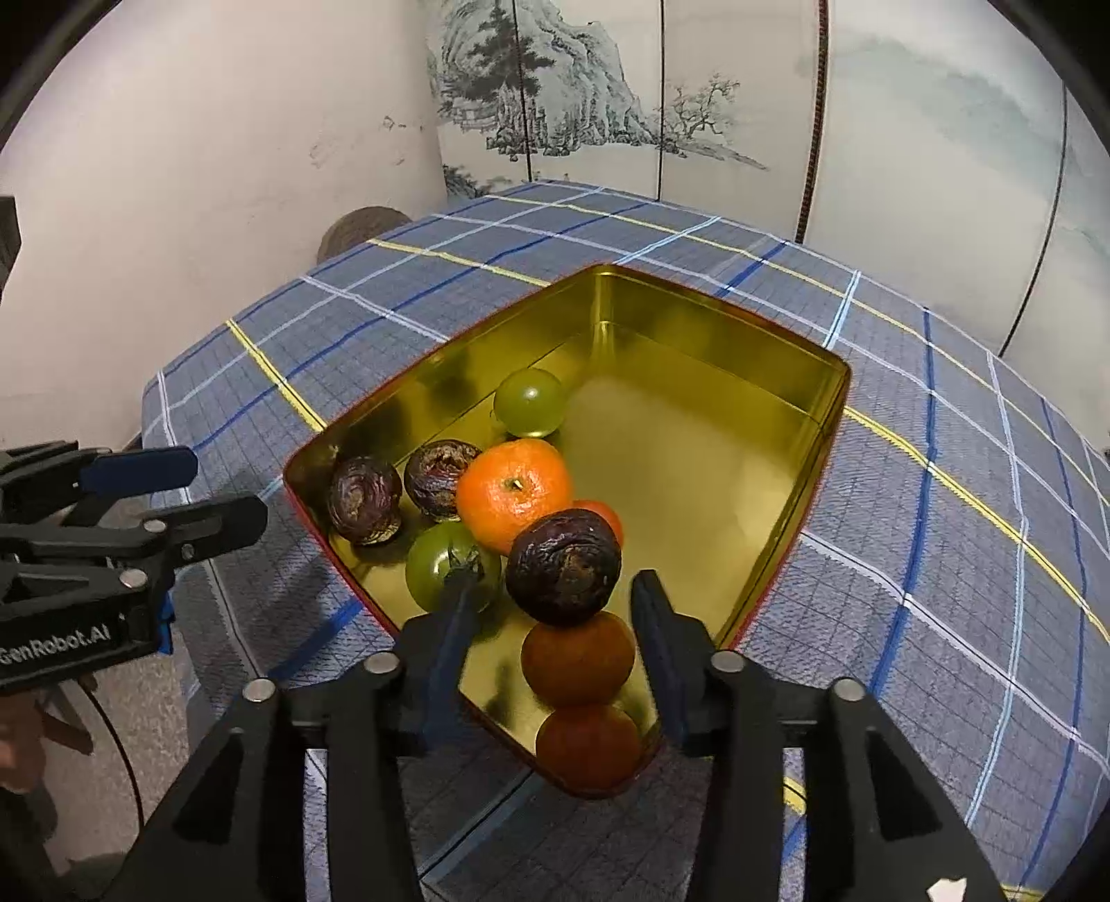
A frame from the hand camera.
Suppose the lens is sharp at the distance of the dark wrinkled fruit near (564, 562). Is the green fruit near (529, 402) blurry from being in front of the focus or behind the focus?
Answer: Behind the focus.
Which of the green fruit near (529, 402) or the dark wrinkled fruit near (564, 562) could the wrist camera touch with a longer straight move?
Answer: The green fruit.
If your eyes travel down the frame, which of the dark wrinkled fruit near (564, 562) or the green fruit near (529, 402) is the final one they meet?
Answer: The dark wrinkled fruit.
